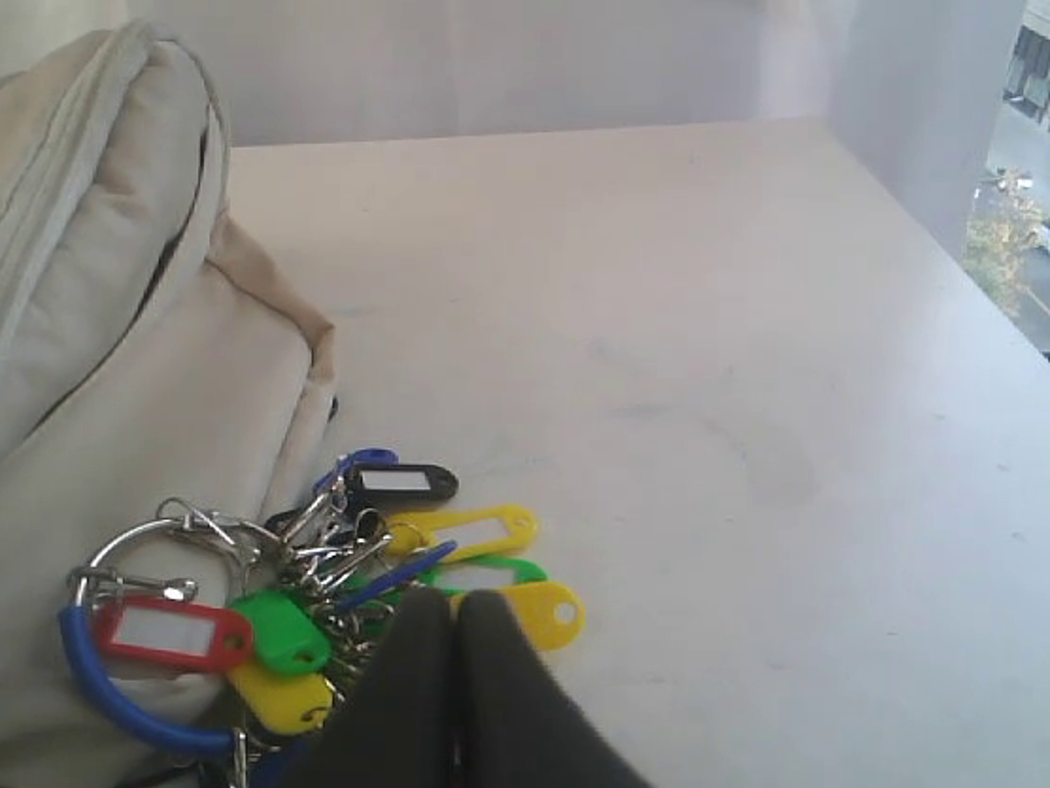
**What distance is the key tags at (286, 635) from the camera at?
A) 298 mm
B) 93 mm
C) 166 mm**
A) 298 mm

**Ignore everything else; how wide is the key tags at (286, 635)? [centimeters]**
2.0 cm

